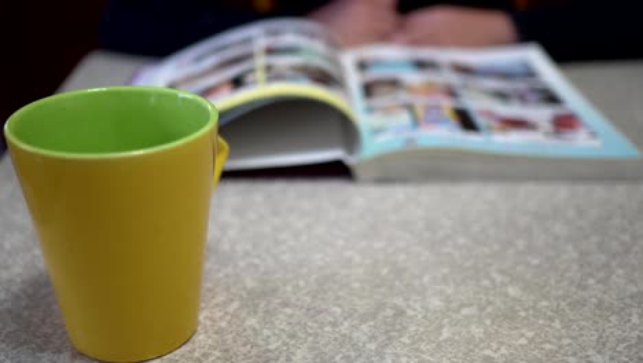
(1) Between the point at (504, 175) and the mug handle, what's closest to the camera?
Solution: the mug handle
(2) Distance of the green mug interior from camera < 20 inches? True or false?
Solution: true
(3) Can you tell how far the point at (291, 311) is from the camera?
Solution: 17.8 inches
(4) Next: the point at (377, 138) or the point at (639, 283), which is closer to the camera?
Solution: the point at (639, 283)
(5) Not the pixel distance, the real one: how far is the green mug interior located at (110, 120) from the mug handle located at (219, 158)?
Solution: 1.9 inches
